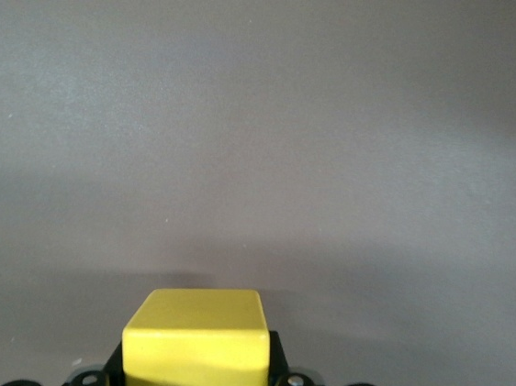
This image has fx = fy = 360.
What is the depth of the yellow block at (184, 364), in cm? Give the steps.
Real span ≈ 5.0 cm
Edges: (123, 364), (268, 364)
Apparent span = 268 - 123 = 145 px
Depth = focal length · real span / apparent span = 360 · 5.0 / 145 = 12.4 cm
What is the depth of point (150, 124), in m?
0.189
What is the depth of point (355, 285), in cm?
20.0
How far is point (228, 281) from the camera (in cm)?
19.9
